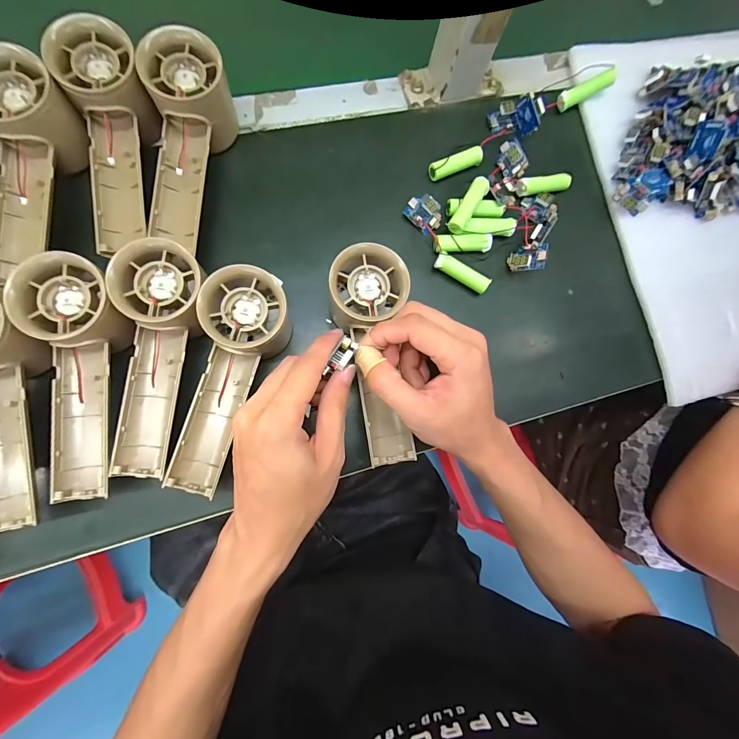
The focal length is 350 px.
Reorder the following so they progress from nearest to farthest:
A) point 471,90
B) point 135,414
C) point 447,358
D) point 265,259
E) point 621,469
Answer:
point 447,358 → point 135,414 → point 265,259 → point 471,90 → point 621,469

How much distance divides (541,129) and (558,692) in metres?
0.47

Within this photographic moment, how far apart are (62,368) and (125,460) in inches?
2.97

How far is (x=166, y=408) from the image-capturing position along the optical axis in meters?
0.25

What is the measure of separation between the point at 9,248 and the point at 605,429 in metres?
0.66

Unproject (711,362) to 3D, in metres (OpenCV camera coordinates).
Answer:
(0.320, -0.006, 0.326)

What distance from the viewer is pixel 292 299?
0.968ft

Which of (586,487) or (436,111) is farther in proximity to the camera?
(586,487)

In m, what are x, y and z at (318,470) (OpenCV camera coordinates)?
(-0.030, 0.059, 0.203)

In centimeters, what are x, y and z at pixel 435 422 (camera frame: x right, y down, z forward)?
(4.3, 3.5, 22.6)

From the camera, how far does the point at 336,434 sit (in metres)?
0.22

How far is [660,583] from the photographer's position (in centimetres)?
116.2

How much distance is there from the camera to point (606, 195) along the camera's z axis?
343 millimetres

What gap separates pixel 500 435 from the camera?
0.841 ft

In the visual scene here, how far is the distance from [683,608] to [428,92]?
1.63m

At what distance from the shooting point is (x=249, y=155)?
1.018ft

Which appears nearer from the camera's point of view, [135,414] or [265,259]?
[135,414]

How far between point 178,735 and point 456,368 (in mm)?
292

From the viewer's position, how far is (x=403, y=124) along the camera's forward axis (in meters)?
0.33

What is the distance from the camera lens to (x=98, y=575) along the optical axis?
0.80m

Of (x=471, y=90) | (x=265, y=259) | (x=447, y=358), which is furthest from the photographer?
(x=471, y=90)

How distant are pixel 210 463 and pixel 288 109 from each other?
0.31 m
